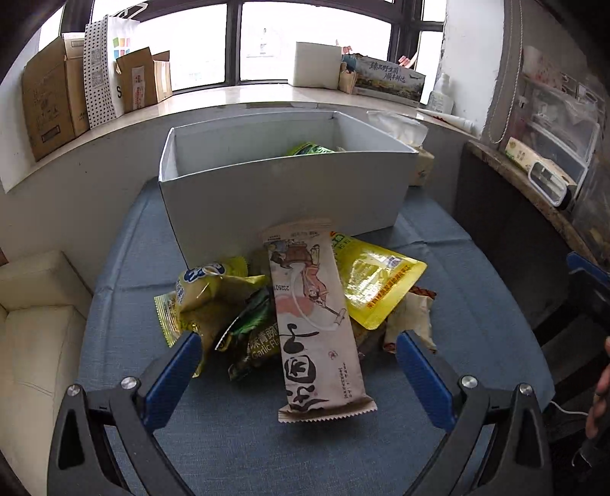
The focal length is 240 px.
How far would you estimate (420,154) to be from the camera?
0.38 metres

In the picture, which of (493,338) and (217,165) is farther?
(217,165)

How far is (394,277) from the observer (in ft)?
0.65

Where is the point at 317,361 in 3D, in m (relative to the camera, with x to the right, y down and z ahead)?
(0.012, 0.070, 0.159)

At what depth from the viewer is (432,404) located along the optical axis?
2.66 inches

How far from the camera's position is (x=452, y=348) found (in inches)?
7.86

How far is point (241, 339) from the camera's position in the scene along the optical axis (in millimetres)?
163

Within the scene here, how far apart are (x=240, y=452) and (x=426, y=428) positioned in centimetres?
15.7

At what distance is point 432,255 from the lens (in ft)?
0.96

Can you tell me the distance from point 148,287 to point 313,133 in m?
0.36

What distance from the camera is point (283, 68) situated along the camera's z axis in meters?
0.72

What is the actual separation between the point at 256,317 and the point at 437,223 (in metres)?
0.34

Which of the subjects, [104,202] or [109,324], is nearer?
[109,324]

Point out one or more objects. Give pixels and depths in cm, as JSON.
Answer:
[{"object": "yellow pouch", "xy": [378, 282], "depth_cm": 20.0}]

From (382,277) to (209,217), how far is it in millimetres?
164

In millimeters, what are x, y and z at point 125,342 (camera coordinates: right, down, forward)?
(-177, 79, 179)

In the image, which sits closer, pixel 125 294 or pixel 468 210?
pixel 125 294

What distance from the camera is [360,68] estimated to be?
0.55 metres
